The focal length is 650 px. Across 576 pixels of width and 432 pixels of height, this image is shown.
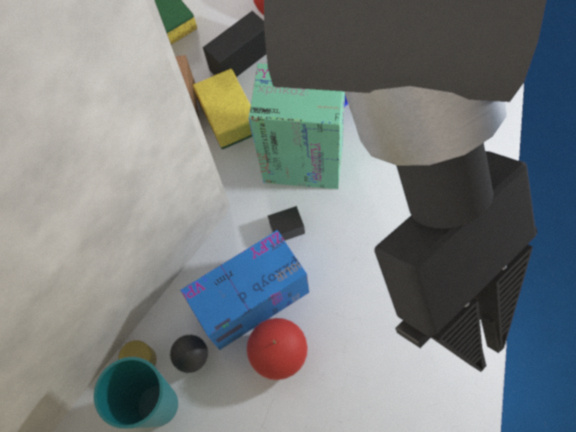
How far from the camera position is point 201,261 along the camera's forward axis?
804 millimetres

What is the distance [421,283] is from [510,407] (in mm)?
1306

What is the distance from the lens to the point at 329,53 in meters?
0.251

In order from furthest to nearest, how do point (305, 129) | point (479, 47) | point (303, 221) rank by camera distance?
point (303, 221), point (305, 129), point (479, 47)

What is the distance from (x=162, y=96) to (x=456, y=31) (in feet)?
1.176

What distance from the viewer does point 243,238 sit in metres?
0.812

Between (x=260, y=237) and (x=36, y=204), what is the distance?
1.176ft

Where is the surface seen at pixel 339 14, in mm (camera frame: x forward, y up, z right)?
(239, 74, 19)

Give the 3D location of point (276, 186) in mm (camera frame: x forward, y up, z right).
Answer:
(836, 38, -15)

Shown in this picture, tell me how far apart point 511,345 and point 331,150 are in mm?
1017

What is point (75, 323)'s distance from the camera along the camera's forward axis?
644 millimetres

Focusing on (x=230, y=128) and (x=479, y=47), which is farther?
(x=230, y=128)

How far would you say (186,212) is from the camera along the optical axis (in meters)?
0.720

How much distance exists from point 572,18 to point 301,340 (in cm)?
160.0

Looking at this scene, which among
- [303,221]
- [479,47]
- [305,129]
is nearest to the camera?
[479,47]

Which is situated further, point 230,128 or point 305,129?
point 230,128

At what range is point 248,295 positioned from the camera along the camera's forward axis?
70.2 cm

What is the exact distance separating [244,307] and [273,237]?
0.275 feet

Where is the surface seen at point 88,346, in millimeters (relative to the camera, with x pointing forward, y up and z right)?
(697, -139, -211)

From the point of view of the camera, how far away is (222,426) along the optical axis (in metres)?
0.728

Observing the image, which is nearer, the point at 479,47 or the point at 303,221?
the point at 479,47

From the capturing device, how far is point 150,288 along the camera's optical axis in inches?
29.55

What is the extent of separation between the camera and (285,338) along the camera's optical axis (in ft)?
2.295
